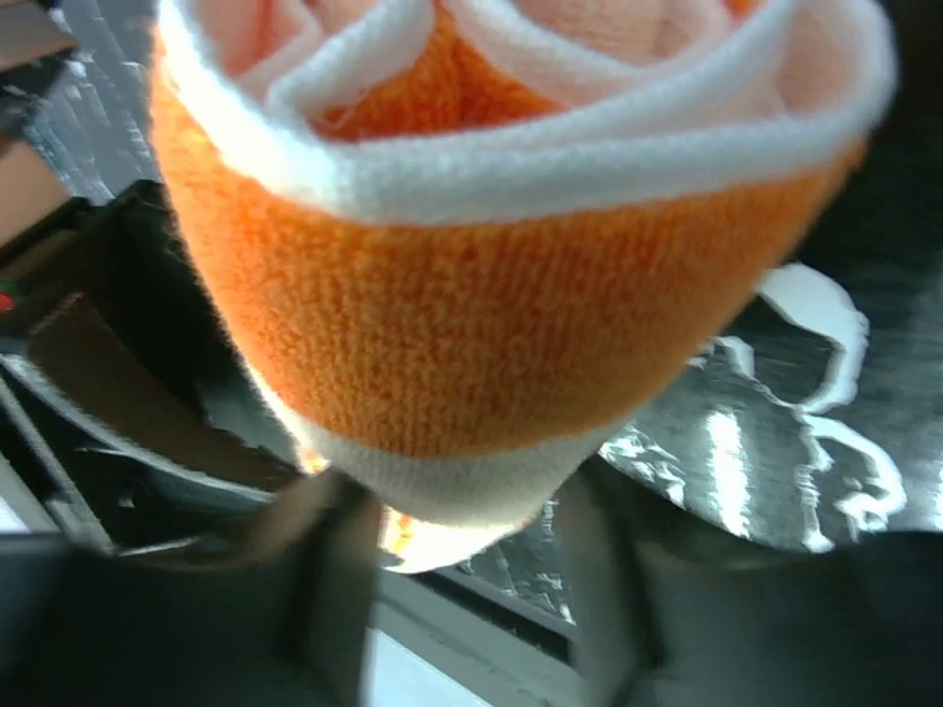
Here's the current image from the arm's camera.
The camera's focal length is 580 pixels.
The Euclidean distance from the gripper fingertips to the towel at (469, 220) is 9.9 cm.
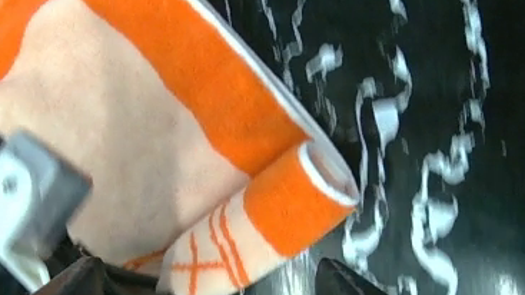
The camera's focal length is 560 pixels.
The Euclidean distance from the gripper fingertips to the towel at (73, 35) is 27.7 cm.
